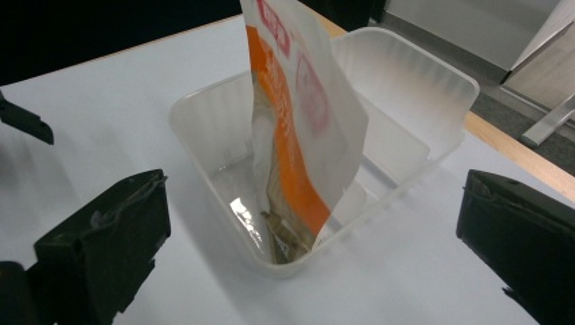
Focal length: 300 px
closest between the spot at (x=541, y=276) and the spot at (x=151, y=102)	The spot at (x=541, y=276).
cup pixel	Not in the image.
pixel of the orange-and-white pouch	(x=299, y=122)
